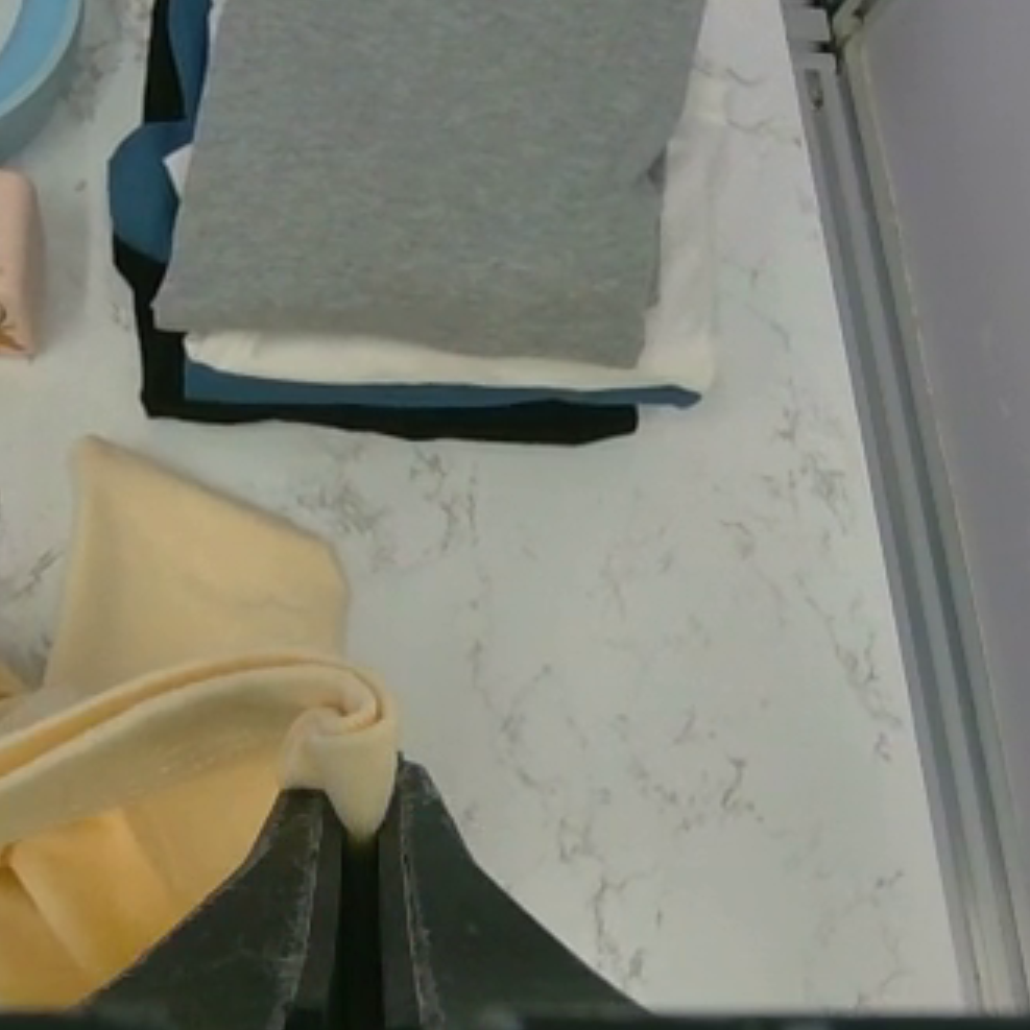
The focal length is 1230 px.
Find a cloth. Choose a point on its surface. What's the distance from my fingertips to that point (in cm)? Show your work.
Where the fingertips would meet: pixel (363, 791), depth ≈ 14.9 cm
Cloth: pixel (505, 61), depth ≈ 48.0 cm
Ahead = object depth − fingertip depth = 48.0 − 14.9 = 33.1 cm
Right of the fingertips ≈ 5.2 cm
Down from the fingertips ≈ -24.1 cm
Straight-line distance = √(ahead² + right² + down²) = √(33.1² + 5.2² + (-24.1)²) = 41.3 cm
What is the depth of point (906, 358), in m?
0.630
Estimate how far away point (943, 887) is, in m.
0.539
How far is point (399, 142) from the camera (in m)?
0.469
